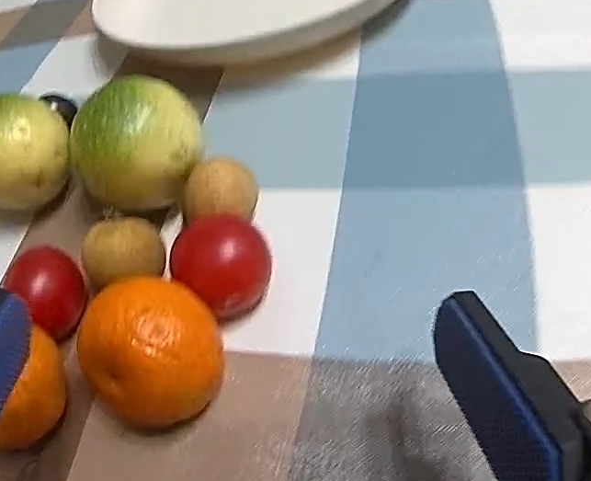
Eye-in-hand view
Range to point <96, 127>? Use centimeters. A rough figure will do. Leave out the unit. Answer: 18
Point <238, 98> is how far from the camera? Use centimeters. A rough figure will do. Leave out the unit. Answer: 24
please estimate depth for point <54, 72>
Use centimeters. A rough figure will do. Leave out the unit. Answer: 30
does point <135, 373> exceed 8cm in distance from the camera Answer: yes
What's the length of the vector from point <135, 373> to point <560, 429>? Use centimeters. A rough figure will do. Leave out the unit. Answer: 10
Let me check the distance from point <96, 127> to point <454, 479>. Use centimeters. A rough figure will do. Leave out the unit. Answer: 16
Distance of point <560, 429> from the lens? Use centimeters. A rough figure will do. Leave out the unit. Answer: 7
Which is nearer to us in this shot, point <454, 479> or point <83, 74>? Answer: point <454, 479>
